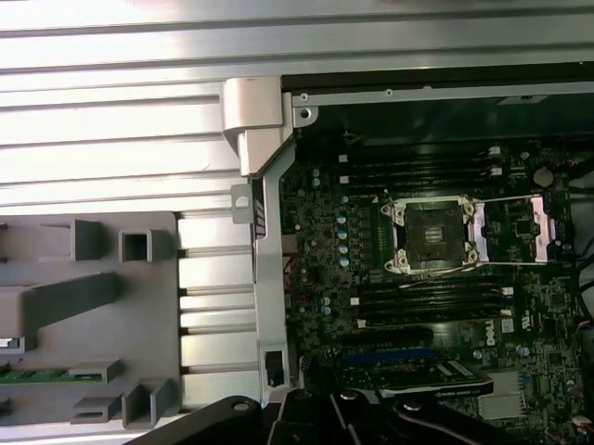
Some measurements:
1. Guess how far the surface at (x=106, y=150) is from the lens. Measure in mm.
378 millimeters.
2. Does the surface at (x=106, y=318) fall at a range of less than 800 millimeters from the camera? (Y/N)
Y.
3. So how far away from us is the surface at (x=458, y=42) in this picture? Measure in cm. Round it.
39 centimeters or so.
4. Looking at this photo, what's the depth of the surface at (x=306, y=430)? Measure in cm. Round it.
The camera is 9 centimeters from the surface at (x=306, y=430).
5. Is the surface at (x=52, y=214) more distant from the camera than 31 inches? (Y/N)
N.
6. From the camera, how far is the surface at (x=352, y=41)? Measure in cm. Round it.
Maybe 38 centimeters.
